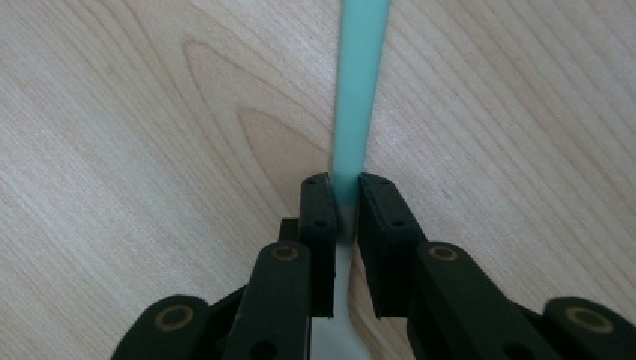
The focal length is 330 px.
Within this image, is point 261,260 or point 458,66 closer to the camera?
point 261,260

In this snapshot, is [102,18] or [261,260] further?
[102,18]

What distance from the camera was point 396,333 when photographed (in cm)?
11.9

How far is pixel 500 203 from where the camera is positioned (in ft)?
0.373

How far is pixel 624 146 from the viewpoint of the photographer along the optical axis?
0.368ft

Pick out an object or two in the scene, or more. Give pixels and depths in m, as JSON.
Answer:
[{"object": "strip", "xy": [362, 83], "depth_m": 0.087}]

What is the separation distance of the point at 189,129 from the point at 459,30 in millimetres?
96

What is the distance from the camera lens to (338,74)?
10.6 centimetres

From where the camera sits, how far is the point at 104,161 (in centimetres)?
11.1

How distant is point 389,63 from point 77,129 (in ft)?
0.354

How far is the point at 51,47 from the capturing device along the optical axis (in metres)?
0.107

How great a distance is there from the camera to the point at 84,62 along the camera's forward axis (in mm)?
108

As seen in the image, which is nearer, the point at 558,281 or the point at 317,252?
the point at 317,252

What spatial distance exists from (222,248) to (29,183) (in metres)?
0.070

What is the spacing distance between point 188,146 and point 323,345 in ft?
0.260

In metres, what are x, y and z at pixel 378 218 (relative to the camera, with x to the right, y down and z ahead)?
(0.014, 0.009, 0.077)

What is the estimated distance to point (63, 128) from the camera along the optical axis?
0.361 feet

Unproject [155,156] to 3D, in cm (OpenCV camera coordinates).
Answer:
(-5.5, -0.8, 11.1)
